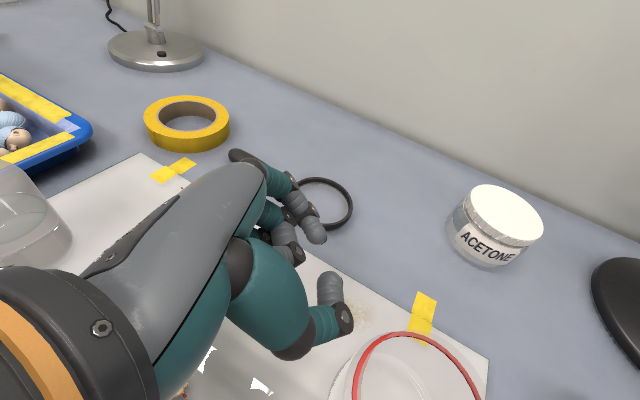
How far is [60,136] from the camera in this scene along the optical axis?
0.32m

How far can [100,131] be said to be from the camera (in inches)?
15.18

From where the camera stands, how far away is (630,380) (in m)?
0.28

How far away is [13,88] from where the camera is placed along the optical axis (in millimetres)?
358

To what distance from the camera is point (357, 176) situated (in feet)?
1.38

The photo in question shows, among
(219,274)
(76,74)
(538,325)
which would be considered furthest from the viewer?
(76,74)

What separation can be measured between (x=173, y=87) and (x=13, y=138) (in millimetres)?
237

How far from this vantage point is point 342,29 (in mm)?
472

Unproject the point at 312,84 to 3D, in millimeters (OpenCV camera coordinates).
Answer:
(-15, -231, 561)

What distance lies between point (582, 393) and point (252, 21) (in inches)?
27.90

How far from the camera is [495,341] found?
285 millimetres

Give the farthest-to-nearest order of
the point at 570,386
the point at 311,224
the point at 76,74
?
the point at 76,74
the point at 570,386
the point at 311,224

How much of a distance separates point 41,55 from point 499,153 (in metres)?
0.80

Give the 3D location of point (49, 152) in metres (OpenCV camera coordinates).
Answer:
(-0.292, -0.051, 0.303)

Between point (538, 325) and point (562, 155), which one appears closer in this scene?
point (538, 325)

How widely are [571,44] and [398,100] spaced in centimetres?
22.9

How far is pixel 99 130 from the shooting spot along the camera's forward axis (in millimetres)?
387

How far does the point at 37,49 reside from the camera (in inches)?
19.49

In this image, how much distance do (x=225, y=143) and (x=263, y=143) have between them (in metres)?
0.06

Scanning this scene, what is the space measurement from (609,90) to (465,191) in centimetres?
20.7

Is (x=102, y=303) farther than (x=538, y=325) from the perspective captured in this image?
No

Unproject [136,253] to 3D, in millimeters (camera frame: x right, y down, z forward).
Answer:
(-51, 15, 79)

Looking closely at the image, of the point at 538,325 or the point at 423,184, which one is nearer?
the point at 538,325
